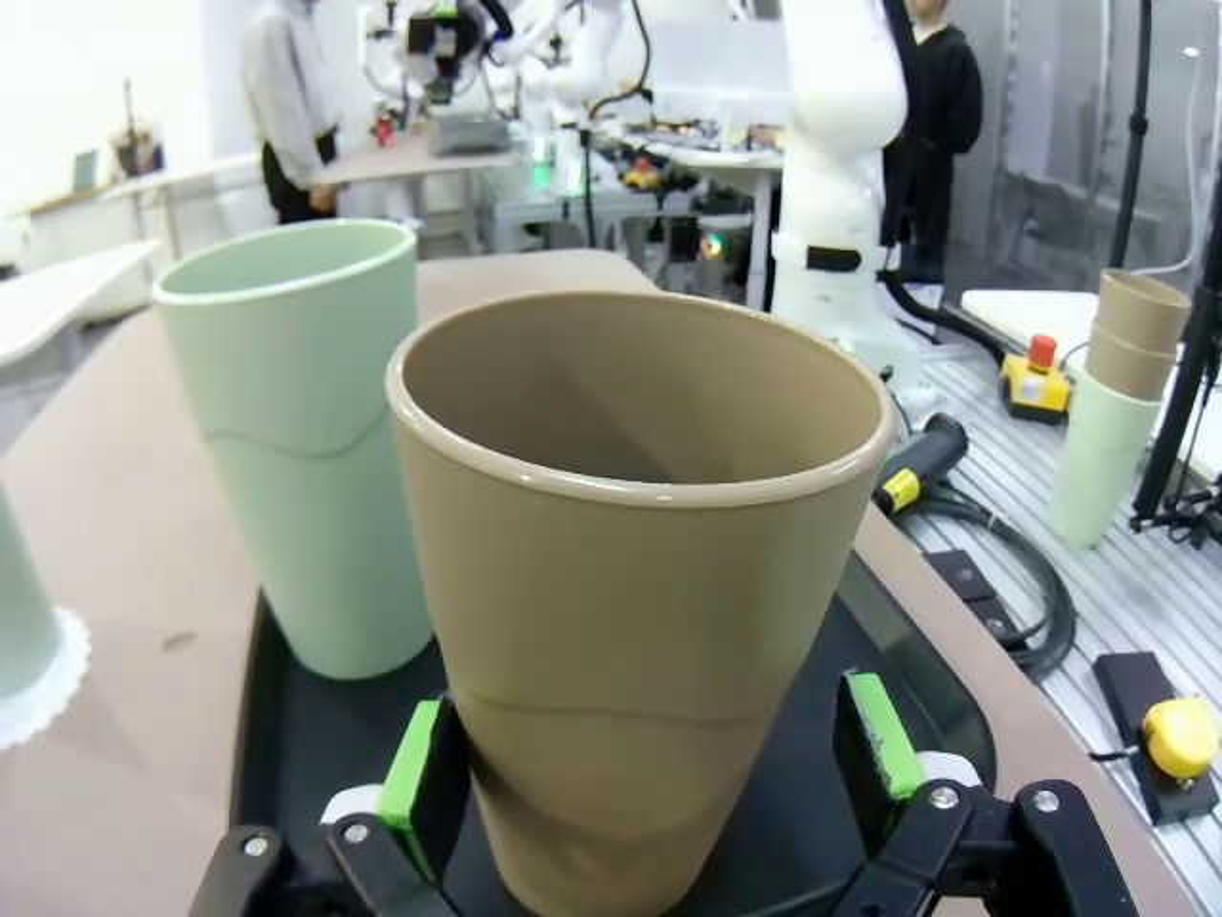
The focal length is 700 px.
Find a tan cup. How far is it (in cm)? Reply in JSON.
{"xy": [646, 639], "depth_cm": 9.0}
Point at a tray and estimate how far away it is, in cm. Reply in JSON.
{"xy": [319, 736], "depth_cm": 22.9}
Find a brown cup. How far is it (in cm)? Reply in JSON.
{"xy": [1131, 371], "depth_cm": 44.9}
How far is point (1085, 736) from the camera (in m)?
0.372
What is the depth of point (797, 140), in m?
0.610
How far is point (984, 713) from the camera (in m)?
0.236
